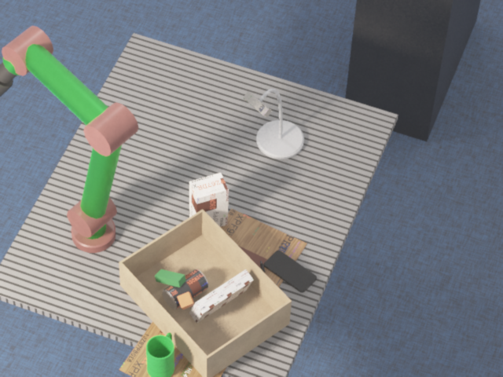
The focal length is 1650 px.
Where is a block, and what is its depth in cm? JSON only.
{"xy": [170, 278], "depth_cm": 466.7}
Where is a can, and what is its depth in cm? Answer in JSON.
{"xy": [190, 286], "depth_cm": 467.6}
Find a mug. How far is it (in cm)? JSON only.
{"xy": [160, 356], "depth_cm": 460.3}
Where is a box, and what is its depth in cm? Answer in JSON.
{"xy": [210, 198], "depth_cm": 474.6}
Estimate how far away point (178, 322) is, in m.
4.676
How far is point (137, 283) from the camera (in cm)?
461.6
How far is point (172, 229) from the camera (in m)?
4.724
